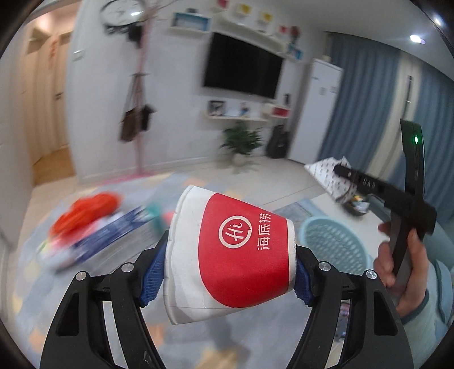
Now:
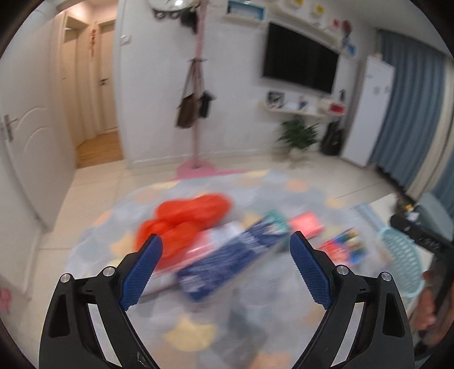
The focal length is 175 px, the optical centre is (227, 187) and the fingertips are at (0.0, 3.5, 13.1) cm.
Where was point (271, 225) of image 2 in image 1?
[142, 211]
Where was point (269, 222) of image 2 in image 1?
[141, 210]
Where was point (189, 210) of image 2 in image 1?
[85, 205]
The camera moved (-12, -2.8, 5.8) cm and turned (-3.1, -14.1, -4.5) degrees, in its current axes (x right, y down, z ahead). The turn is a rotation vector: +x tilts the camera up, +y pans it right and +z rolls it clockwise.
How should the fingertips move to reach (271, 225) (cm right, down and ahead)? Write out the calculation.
Match in image 1: (142, 211)
Lens distortion: too large to triangulate
Estimated depth: about 20.2 cm
Right of the camera: about 5.3 cm
Down from the camera: about 4.5 cm
From the fingertips = (right, down, depth) - fingertips = (5.3, 4.5, 20.2) - (0.0, 3.5, 13.1) = (5.3, 1.0, 7.1) cm
Between the fingers? no
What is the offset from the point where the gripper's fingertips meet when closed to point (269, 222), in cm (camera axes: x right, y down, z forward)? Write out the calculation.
Match in image 1: (141, 210)
Lens distortion: too large to triangulate
Estimated depth: about 20.5 cm
Right of the camera: about 5.1 cm
Down from the camera: about 4.3 cm
From the fingertips = (right, down, depth) - fingertips = (5.1, 4.3, 20.5) - (0.0, 3.5, 13.1) = (5.1, 0.8, 7.4) cm
Between the fingers? no
